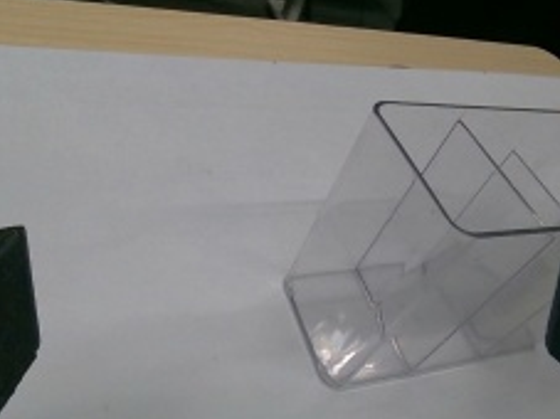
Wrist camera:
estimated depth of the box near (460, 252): 15.7 centimeters
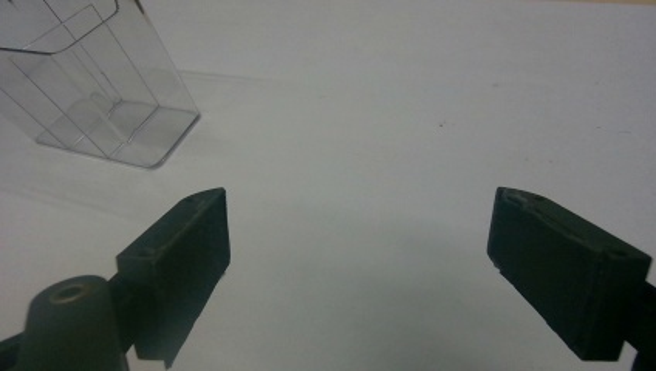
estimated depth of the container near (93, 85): 17.4 centimeters
